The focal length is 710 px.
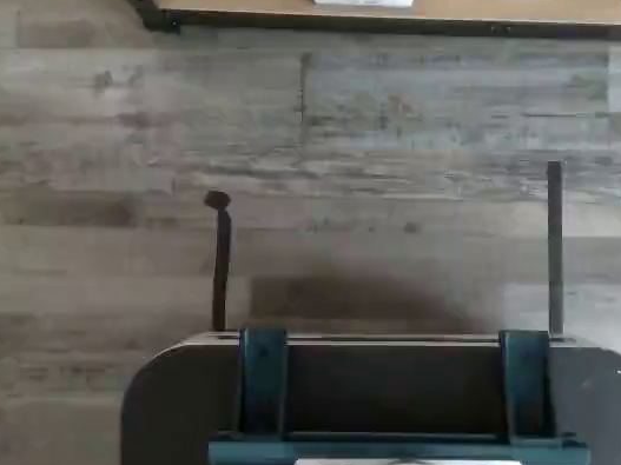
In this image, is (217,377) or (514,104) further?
(514,104)

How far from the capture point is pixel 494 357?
2.130 feet

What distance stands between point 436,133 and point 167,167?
0.377 m

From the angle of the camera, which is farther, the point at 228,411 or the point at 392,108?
the point at 392,108

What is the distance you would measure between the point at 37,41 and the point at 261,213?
396 millimetres

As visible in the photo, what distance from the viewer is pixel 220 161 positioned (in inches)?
39.26

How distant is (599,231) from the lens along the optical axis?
962 millimetres

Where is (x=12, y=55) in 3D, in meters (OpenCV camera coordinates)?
(-0.417, -0.247, 1.024)

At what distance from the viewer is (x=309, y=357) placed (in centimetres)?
66.4

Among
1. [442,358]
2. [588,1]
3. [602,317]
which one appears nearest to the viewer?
[442,358]

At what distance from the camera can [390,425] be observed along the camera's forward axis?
0.656 meters

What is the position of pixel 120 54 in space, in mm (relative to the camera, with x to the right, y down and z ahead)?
(-264, -248, 1012)

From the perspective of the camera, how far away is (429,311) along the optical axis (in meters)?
0.976

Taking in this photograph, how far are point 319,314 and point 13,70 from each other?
54.9 cm

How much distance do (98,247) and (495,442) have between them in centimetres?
62.9

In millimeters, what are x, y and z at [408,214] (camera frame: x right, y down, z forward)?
(136, -25, 978)

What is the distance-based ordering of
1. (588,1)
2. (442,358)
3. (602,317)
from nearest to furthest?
(442,358)
(588,1)
(602,317)

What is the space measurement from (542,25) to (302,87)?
328 millimetres

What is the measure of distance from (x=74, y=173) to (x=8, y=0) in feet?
0.860

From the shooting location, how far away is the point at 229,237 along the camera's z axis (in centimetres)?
99.6

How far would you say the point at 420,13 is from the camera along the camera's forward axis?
911mm

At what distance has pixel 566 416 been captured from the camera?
0.654m

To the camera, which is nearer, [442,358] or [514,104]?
[442,358]
